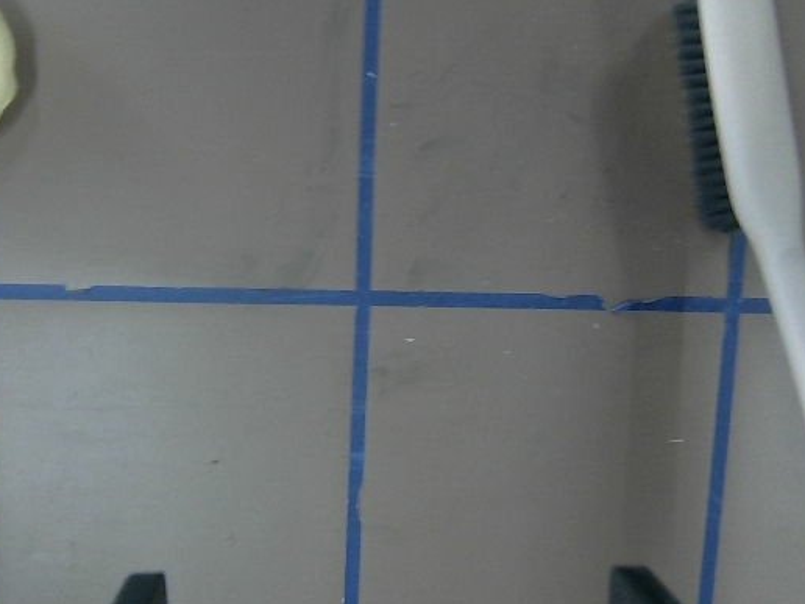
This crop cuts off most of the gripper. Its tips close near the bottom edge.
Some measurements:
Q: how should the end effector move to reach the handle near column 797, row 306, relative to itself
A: 9.5 inches to the right, 1.8 inches up, 9.3 inches forward
